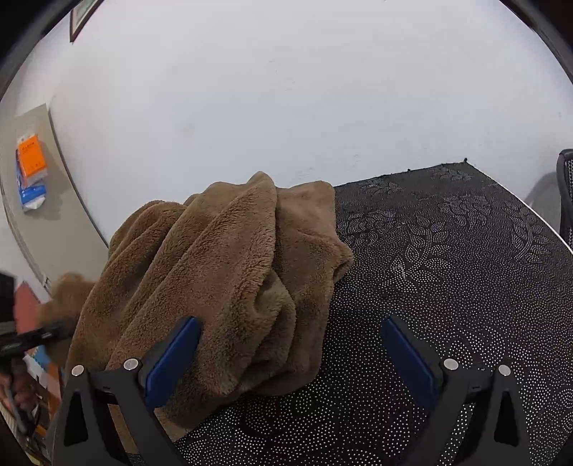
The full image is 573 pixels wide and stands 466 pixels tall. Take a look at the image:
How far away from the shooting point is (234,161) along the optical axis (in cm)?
52.9

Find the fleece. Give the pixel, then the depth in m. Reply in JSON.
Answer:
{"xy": [222, 272], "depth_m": 0.108}

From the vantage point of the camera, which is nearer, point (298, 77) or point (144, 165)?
point (298, 77)

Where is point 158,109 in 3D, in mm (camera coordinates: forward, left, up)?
(439, 362, 393)

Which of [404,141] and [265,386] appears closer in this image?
[265,386]

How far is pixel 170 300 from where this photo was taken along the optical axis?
10.5cm

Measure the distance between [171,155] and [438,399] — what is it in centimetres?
70.4

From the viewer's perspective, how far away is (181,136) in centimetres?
49.9

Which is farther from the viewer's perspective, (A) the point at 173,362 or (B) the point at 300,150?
(B) the point at 300,150

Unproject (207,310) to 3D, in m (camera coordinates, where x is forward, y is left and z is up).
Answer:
(0.104, 0.041, -0.030)

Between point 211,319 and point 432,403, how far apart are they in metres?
0.103

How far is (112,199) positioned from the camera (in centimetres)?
66.4

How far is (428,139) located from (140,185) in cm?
86.4

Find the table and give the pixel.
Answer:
(466,269)

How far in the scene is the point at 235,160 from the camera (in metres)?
0.528

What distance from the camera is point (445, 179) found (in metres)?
0.295

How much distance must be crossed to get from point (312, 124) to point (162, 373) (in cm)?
51.9

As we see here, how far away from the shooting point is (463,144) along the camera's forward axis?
36.6 cm

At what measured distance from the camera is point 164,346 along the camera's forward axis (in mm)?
75
